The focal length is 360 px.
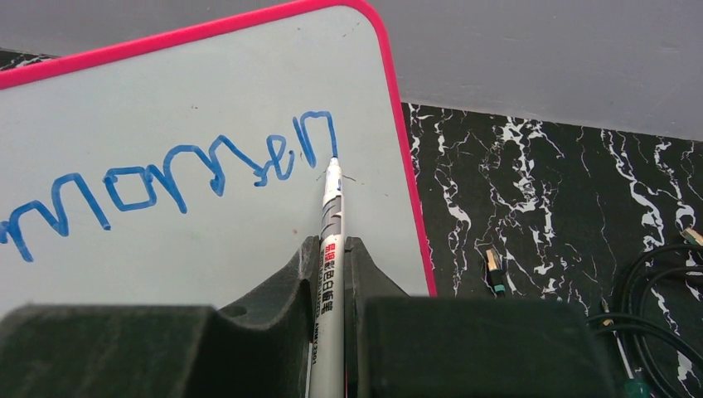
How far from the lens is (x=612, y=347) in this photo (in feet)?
1.062

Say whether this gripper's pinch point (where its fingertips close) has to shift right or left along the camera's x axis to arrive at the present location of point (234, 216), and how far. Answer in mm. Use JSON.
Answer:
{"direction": "left", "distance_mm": 51}

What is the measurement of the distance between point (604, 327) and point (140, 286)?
373 mm

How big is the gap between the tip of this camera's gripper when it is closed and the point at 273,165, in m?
0.056

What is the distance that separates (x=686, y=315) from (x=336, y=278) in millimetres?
408

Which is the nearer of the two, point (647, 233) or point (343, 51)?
point (343, 51)

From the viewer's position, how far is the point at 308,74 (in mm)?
174

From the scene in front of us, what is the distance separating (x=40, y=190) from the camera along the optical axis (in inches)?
5.79

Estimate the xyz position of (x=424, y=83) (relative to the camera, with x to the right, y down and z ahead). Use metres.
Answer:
(0.099, -0.164, 0.493)

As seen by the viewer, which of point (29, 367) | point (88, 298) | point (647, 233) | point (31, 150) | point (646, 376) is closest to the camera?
point (29, 367)

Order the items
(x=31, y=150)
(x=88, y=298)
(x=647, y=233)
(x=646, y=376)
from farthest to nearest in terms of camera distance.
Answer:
(x=647, y=233)
(x=646, y=376)
(x=88, y=298)
(x=31, y=150)

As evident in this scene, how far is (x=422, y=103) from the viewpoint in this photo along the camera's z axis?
512 millimetres

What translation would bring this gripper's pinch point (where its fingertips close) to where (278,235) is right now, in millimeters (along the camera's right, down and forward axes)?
(-31, -1, 40)

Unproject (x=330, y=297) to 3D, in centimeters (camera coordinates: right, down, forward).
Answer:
(-0.7, 3.0, 11.5)

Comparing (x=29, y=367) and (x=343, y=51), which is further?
(x=343, y=51)

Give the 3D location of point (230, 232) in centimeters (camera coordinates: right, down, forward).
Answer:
(-6.1, 1.5, 18.0)

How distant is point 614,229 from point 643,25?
22.3 centimetres

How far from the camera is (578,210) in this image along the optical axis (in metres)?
0.412

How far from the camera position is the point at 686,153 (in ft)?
1.498

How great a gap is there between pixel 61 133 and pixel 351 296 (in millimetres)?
141

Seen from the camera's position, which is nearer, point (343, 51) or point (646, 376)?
point (343, 51)

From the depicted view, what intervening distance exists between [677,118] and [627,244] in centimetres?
20.5

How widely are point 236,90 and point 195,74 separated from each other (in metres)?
0.018

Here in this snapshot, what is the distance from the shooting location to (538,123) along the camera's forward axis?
0.489 m

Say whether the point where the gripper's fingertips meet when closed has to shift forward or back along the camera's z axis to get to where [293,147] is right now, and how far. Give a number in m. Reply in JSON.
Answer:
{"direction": "forward", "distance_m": 0.031}

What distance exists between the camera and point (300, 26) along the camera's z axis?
168 millimetres

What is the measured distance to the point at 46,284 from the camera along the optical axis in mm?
157
